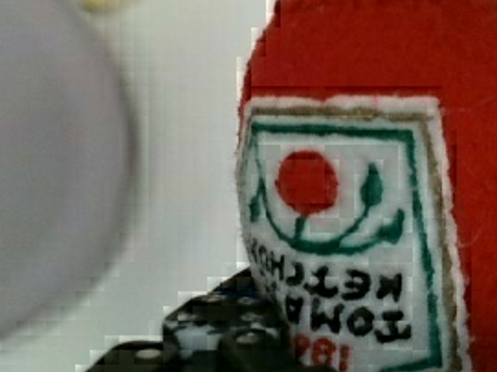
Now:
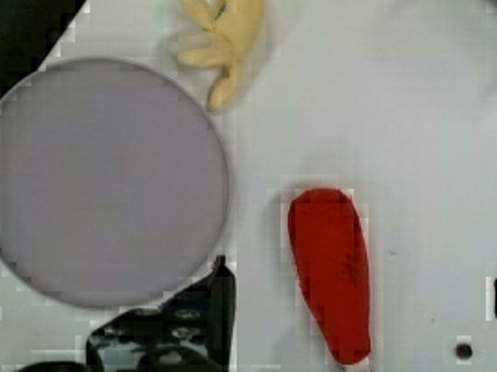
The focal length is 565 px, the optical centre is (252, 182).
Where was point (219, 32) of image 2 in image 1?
out of view
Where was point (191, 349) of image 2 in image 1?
on the gripper
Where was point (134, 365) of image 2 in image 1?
on the gripper
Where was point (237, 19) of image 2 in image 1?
out of view
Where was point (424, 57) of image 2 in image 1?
out of view
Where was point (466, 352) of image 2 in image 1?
out of view
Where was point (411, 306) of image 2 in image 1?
out of view
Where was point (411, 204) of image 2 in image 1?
out of view
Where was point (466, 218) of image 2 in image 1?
out of view
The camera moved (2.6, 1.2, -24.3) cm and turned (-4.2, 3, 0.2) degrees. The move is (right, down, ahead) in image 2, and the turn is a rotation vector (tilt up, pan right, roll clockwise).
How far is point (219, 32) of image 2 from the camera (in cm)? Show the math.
Same point in image 1: out of view, so can't triangulate
Depth ≈ 49.6 cm
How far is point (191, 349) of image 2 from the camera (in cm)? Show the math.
Same point in image 1: it moves with the camera, so can't triangulate
Depth ≈ 10.6 cm
